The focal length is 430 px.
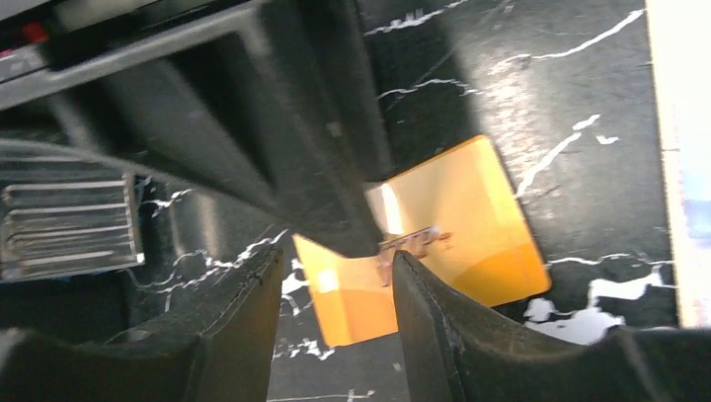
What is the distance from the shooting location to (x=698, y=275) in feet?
0.384

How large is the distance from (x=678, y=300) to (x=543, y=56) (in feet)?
0.275

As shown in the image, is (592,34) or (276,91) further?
(592,34)

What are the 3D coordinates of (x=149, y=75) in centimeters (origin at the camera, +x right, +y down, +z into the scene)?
(-5.0, -3.1, 10.2)

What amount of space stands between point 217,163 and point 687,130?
5.07 inches

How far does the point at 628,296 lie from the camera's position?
13.0 cm

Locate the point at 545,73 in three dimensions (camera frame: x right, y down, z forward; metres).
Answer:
(0.062, -0.042, 0.142)

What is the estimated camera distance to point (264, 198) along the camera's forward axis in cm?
12.2

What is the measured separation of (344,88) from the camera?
0.490ft

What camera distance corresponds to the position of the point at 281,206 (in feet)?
0.404

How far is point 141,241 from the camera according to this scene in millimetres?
242

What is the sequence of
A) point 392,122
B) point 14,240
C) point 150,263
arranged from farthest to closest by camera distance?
point 150,263 > point 14,240 > point 392,122

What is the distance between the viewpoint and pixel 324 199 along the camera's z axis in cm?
11.9

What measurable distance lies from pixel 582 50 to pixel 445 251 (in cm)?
7.8

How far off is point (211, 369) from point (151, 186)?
0.213 metres

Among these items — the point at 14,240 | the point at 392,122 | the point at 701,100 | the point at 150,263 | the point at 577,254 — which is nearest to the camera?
the point at 701,100

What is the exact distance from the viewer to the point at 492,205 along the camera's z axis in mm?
146

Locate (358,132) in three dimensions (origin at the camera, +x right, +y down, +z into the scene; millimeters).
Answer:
(1, -25, 158)

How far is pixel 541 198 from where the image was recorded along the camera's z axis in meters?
0.142

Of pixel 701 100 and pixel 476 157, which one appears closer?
pixel 701 100

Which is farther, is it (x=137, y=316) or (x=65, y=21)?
(x=137, y=316)

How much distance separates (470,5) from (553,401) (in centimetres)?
14.5

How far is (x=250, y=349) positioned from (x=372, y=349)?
88 mm
